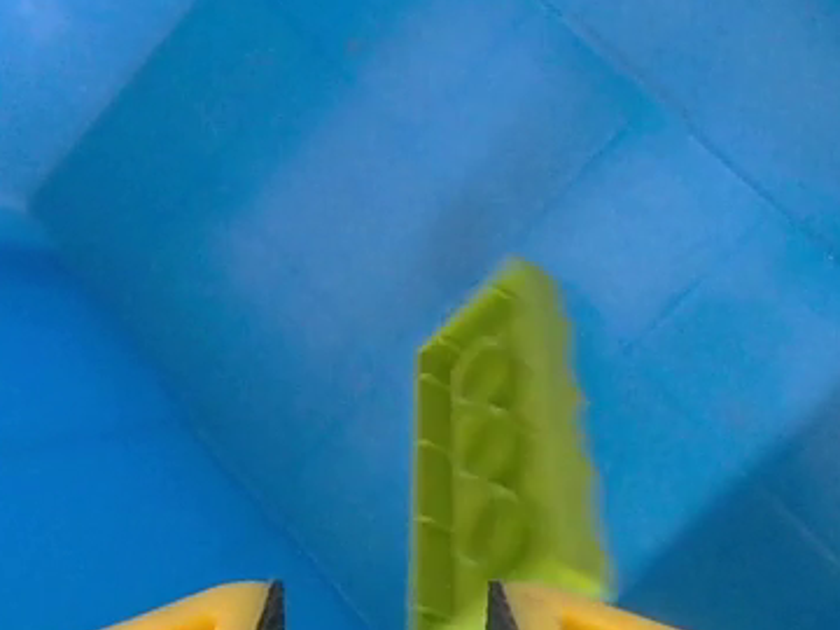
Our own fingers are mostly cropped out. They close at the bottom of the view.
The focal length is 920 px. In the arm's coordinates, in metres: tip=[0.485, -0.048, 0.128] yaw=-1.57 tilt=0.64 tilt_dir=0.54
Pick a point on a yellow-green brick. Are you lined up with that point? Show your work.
Yellow-green brick: pixel (502, 474)
Going straight down, the gripper lands at: (481, 552)
Offset right in the picture ≈ 0.001 m
Offset up in the picture ≈ 0.010 m
Picture right, in the arm's axes = (cos(yaw), sin(yaw)) = (cos(-1.57), sin(-1.57)) = (0.001, -1.000)
Picture up, in the arm's axes = (-sin(yaw), cos(yaw)) = (1.000, 0.001)
Move = offset right * picture right + offset up * picture up = 0.001 * (0.001, -1.000) + 0.010 * (1.000, 0.001) = (0.010, -0.001) m
Goal = tip + move = (0.485, -0.048) + (0.010, -0.001) = (0.495, -0.049) m
Length of the move = sqrt(0.010^2 + (-0.001)^2) = 0.010 m
Lined up (within 0.02 m)? 0.010 < 0.02, so yes
